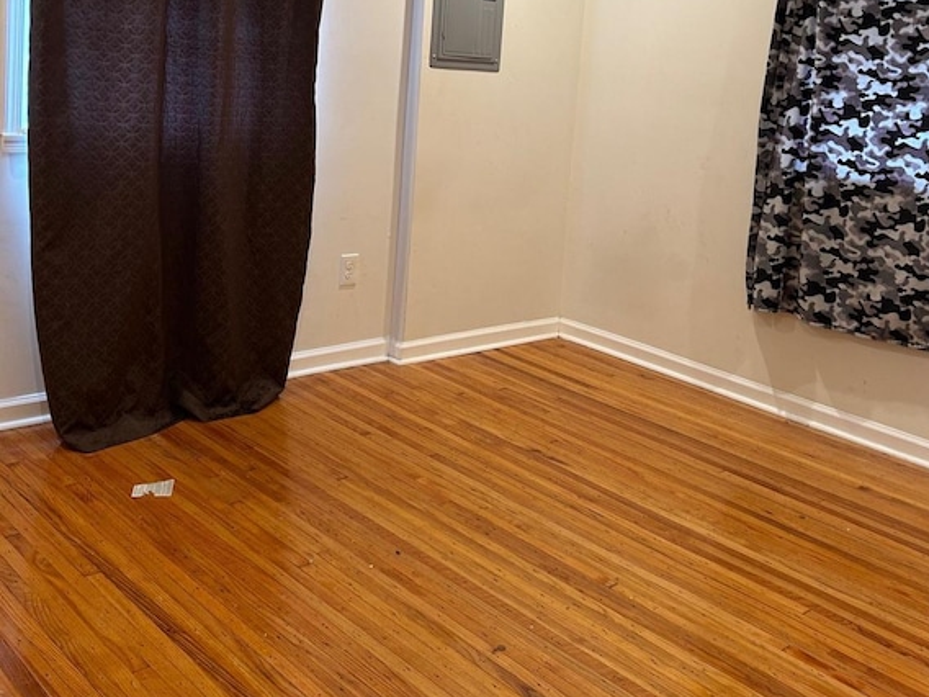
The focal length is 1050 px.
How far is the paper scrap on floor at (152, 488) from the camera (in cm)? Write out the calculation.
Endpoints: (131, 490), (174, 488)
Physical span ≈ 12.4 cm
Apparent span = √((174 - 131)² + (490 - 488)²) = 43 px
Distance from the camera = focal length × physical span / apparent span = 1050 × 12.4 / 43 = 302.8 cm
